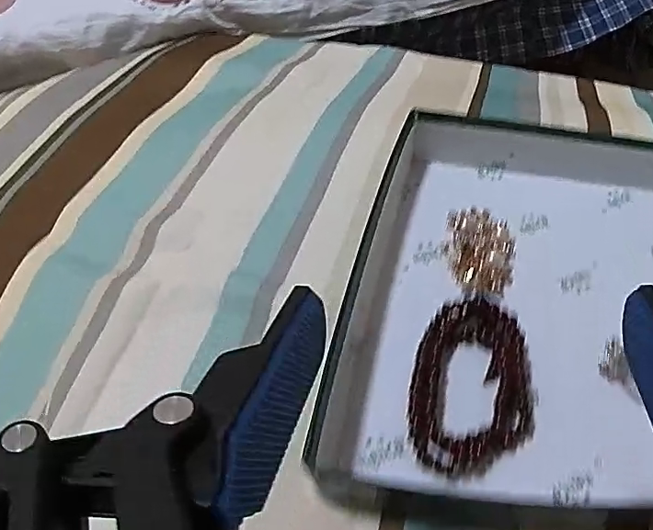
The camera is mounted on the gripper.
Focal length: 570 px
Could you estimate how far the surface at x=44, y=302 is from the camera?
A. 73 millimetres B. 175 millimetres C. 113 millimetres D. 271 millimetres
D. 271 millimetres
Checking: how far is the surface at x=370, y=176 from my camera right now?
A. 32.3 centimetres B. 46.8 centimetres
A. 32.3 centimetres
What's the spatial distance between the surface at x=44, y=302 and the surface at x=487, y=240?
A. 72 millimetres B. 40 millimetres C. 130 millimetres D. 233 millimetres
D. 233 millimetres
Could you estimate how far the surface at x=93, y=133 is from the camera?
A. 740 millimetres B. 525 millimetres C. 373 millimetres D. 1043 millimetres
C. 373 millimetres
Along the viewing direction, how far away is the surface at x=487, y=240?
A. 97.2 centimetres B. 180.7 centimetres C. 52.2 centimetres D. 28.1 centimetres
D. 28.1 centimetres
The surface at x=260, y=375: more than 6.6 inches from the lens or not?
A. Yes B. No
B. No
